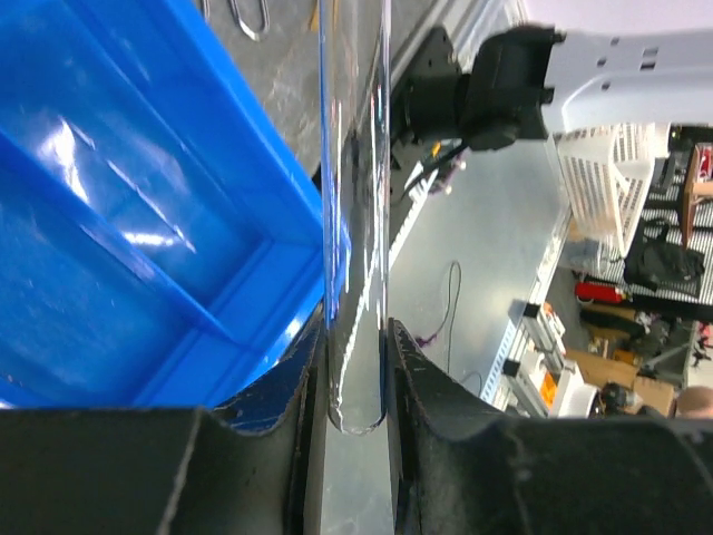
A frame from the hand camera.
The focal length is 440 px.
Query: For this image, determine the depth of the spot at (537, 410). [centimetres]
Result: ~84.3 cm.
Query: The spot at (378, 84) to the spot at (537, 410), how far? [centimetres]
Result: ~87.0 cm.
Query: How far is the spot at (130, 287) from the spot at (460, 270)? [centimetres]
Result: ~41.7 cm.
Query: Can you tell me whether the spot at (286, 231) or the spot at (460, 270) is closer to the camera?
Result: The spot at (286, 231).
Query: What's the z-distance of the spot at (378, 84) from the camera? [centimetres]
Result: ~10.7 cm.
Query: Order the spot at (660, 303) and the spot at (202, 289) by distance to the camera: which is closest?
Result: The spot at (202, 289).
Query: Please give distance of the spot at (660, 303) from the spot at (202, 289). [centimetres]
Result: ~439.3 cm.
Query: Depth of the spot at (130, 287) from the viewer? [centimetres]
Result: ~26.4 cm.
